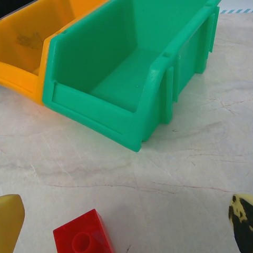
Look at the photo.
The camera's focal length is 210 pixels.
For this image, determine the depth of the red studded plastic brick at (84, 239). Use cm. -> Its depth is about 13.5 centimeters.
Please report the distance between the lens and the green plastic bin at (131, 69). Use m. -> Looks like 0.278 meters.
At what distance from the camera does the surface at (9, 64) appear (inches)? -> Maybe 11.1 inches.
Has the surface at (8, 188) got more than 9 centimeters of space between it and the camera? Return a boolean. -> True
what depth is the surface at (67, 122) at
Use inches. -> It's about 9.4 inches away.
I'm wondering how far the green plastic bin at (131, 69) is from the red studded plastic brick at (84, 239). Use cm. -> Roughly 21.1 centimeters.
